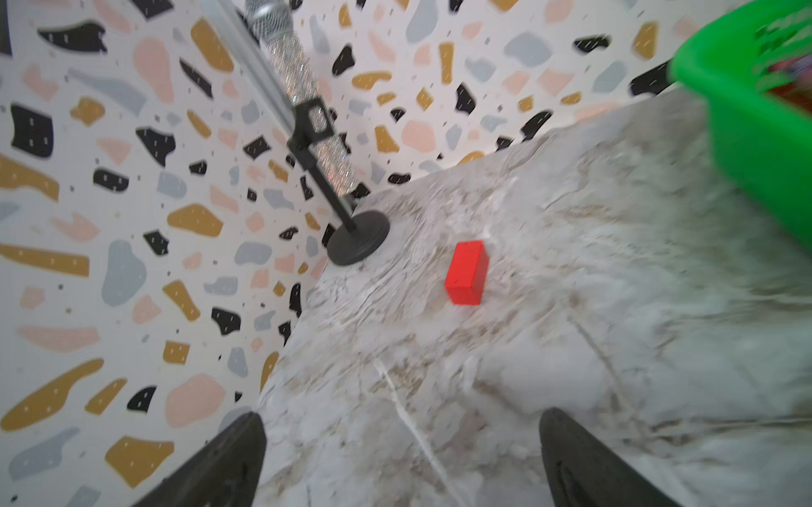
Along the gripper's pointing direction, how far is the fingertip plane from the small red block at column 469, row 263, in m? 0.181
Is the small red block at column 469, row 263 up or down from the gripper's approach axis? down
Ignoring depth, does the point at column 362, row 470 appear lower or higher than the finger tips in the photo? lower
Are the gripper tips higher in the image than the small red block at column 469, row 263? no
